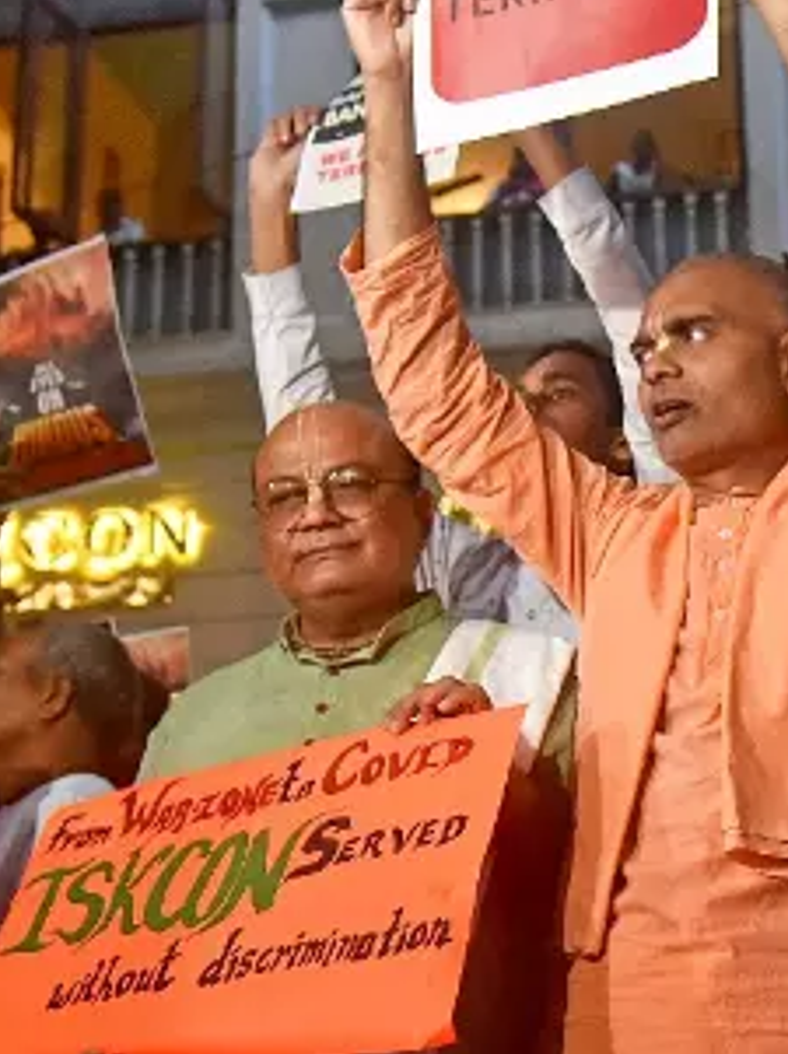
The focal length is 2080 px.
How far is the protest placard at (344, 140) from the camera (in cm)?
430.5
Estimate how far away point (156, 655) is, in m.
6.109
